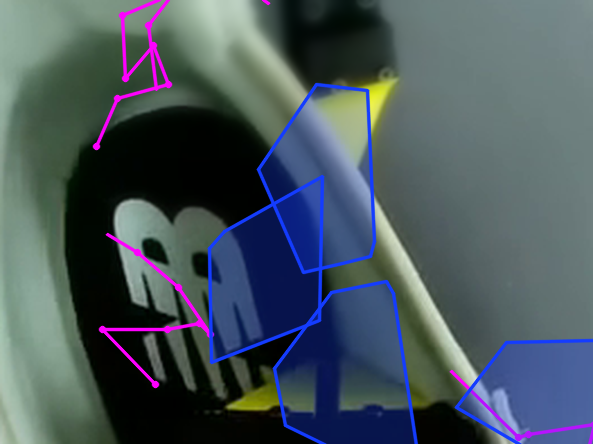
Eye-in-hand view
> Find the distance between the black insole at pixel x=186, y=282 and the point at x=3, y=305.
5.0 centimeters.
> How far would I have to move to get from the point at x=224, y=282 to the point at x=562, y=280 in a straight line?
12.2 centimeters.
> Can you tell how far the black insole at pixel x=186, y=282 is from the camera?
11.7 centimeters.
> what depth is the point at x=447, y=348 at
9.0 centimeters.
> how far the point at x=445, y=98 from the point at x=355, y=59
7.2 centimeters.
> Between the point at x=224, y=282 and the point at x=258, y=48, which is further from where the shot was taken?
The point at x=224, y=282.
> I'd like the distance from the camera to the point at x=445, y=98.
15.7 centimeters.
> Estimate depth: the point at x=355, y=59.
9.7 centimeters.
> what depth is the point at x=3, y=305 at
7.5 centimeters.
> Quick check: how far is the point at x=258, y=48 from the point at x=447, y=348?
6.7 centimeters.
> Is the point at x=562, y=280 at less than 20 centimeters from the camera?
Yep.
